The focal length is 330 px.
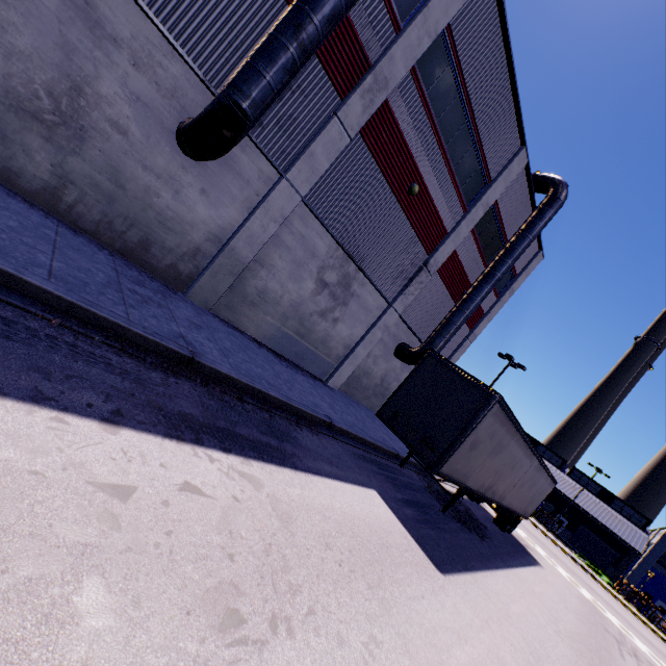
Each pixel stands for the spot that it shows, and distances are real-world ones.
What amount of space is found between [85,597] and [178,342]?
4.95 meters

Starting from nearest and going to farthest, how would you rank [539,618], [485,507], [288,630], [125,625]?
1. [125,625]
2. [288,630]
3. [539,618]
4. [485,507]

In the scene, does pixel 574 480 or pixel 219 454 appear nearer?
pixel 219 454

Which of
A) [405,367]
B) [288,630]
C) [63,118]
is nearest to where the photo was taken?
[288,630]

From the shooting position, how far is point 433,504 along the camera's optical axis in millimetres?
11797

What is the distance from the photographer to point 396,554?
246 inches

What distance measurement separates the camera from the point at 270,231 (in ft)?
36.0

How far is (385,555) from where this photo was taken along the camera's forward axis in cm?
589

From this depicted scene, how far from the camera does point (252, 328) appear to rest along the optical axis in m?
12.6

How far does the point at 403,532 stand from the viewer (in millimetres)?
7426

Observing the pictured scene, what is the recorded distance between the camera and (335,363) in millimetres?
16109

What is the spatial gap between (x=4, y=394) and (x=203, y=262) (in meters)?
7.91

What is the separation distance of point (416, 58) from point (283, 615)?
14.5 meters

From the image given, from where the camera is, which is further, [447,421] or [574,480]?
[574,480]

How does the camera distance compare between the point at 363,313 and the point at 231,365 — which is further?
the point at 363,313

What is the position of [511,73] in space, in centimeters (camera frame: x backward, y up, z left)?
(-1357, 1058, -727)

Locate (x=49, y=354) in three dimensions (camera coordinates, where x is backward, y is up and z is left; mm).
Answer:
(-4090, -262, 3483)

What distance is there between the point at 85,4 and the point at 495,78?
545 inches

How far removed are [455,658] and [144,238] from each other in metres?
11.1

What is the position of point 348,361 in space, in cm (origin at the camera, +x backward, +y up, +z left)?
(-1622, -139, -73)

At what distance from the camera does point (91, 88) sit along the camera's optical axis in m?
7.40

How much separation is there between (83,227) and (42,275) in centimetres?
429

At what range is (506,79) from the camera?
13.8 metres
